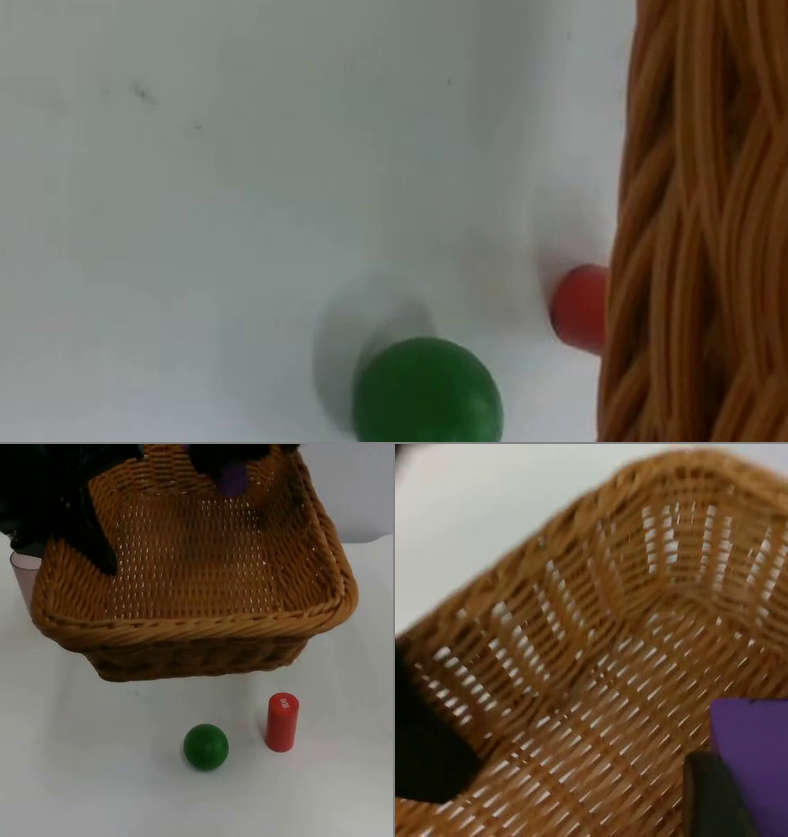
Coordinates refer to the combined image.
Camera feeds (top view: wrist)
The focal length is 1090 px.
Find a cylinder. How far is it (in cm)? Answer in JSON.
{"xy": [577, 307], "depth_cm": 35.1}
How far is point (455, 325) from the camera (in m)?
0.344
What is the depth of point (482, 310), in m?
0.348
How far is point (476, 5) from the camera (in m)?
0.333
